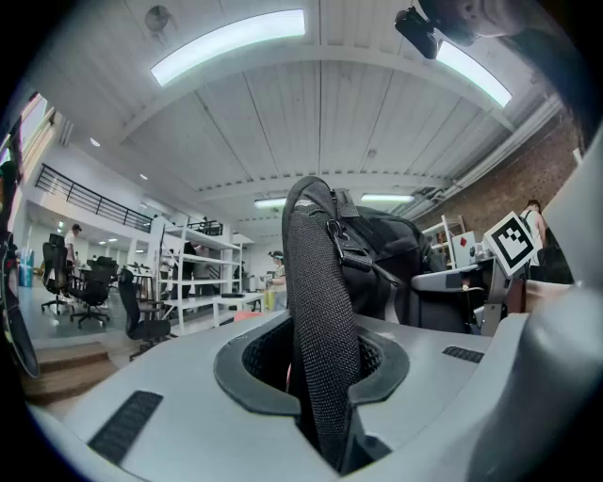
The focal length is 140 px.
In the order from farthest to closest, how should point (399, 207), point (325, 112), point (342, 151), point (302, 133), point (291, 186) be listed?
point (399, 207)
point (291, 186)
point (342, 151)
point (302, 133)
point (325, 112)

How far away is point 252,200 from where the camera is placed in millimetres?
3329

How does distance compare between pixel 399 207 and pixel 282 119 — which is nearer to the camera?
pixel 282 119

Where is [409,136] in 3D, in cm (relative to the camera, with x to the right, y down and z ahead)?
(157.0, -158.4, 156.7)

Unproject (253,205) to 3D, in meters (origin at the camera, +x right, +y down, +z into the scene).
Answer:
(-1.369, -0.943, 3.636)

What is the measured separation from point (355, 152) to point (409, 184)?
1430 mm

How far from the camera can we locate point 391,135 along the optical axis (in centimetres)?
161.3

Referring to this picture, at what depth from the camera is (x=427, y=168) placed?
2.213m

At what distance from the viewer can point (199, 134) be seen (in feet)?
4.588

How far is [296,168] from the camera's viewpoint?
236.7 centimetres

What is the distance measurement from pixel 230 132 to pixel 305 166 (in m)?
1.312

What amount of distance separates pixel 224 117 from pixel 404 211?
4756 mm

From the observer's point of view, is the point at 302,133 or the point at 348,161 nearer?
the point at 302,133

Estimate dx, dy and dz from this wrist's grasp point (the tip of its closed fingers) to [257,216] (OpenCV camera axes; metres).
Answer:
(-1.478, -0.824, 4.155)

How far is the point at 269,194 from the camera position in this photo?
314.2 cm

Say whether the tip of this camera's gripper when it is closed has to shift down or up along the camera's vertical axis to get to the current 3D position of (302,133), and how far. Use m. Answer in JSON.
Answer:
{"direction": "up", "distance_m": 1.519}

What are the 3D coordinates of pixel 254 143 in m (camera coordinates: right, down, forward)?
(-0.724, -1.408, 1.762)

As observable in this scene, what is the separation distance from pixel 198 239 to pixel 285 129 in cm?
258.1

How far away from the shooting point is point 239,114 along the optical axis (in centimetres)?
127.9

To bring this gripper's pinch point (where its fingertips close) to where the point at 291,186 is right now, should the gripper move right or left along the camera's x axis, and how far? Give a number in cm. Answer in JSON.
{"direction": "left", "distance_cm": 26.2}

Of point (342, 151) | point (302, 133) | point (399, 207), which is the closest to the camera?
point (302, 133)

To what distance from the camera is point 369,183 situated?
2.518m

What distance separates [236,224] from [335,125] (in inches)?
165.33

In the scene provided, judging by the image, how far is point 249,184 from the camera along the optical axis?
8.618 ft

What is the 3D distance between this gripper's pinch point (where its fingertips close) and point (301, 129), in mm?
2140

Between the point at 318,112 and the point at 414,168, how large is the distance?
218.6 cm

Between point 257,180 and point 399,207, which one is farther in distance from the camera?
point 399,207
